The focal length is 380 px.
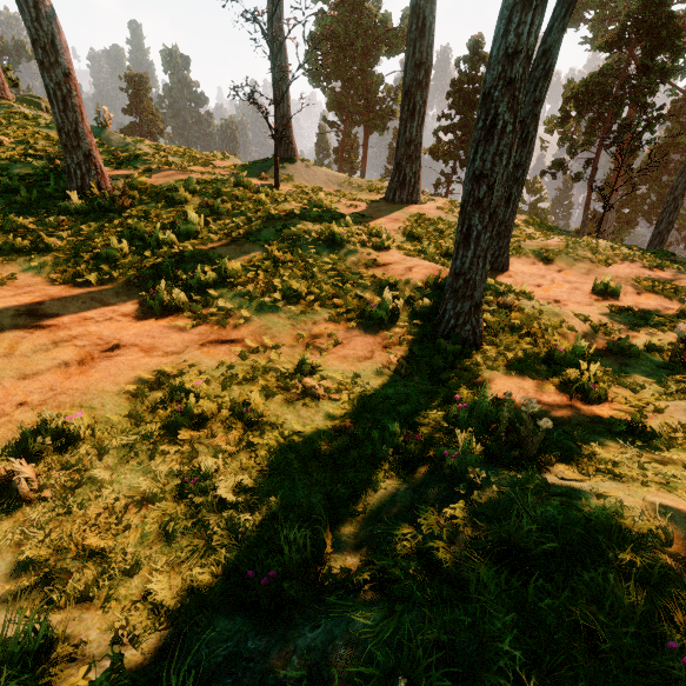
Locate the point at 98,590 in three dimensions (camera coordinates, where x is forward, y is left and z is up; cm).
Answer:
(279, 178, -180)

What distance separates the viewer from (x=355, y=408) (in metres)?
4.85

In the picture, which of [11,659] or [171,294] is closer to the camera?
[11,659]

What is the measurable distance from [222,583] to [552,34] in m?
11.9

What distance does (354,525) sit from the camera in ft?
10.9

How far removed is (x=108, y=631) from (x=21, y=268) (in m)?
7.99

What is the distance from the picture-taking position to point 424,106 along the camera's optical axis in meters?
14.5

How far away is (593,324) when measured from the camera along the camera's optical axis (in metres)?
7.74

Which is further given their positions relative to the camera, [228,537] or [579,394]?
[579,394]

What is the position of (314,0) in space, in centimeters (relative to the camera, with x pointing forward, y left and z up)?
(4748, 346, 4272)

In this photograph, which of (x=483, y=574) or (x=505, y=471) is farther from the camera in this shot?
(x=505, y=471)

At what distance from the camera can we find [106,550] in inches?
122

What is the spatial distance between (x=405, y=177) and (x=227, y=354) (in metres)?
12.5

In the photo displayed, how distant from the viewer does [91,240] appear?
29.5 ft

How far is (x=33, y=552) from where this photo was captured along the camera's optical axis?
305 cm

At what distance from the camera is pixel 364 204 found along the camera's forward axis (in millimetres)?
15613

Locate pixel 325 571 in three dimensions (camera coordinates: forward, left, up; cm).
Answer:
(282, 13, -171)

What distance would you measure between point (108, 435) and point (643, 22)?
42321mm

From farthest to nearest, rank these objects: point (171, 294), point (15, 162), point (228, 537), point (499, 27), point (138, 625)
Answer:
1. point (15, 162)
2. point (171, 294)
3. point (499, 27)
4. point (228, 537)
5. point (138, 625)

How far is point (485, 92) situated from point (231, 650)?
6.40 m

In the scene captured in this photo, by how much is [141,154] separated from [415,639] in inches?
692

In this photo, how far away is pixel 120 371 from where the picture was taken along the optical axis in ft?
17.8

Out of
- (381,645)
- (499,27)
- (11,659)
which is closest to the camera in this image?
(381,645)
